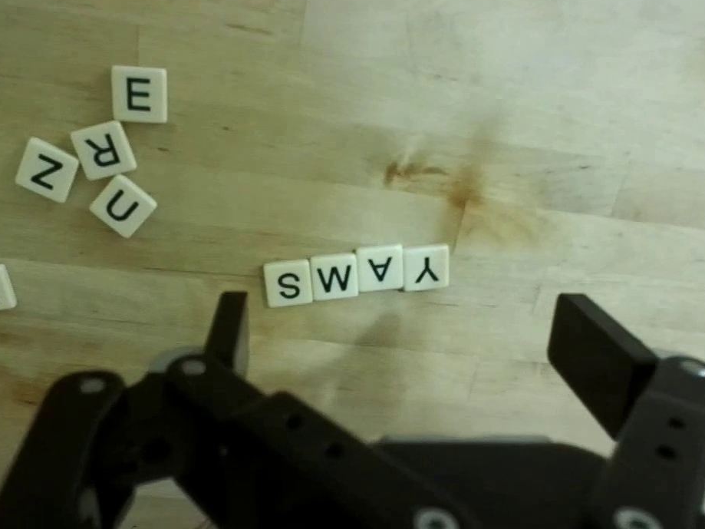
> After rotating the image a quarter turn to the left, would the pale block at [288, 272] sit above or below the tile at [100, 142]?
above
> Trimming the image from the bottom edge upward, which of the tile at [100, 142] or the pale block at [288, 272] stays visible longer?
the tile
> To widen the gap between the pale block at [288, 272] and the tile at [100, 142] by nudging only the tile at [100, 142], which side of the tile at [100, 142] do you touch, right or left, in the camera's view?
right
